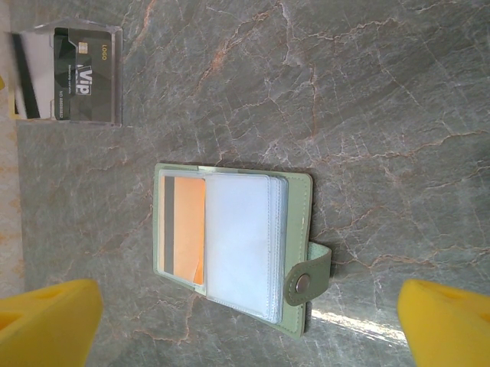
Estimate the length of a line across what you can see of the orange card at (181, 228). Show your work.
True size ≈ 8.6 cm
Edge pixels: (181, 177), (181, 278)
Apparent size = 278 - 177 = 101 px
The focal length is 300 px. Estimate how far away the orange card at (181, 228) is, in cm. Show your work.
Depth = focal length · true size / apparent size = 300 · 8.6 / 101 = 25.5 cm
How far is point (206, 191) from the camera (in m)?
0.229
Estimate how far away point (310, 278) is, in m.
0.149
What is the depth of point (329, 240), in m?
0.176
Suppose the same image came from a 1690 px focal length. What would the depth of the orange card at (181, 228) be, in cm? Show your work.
Depth = focal length · true size / apparent size = 1690 · 8.6 / 101 = 143.9 cm
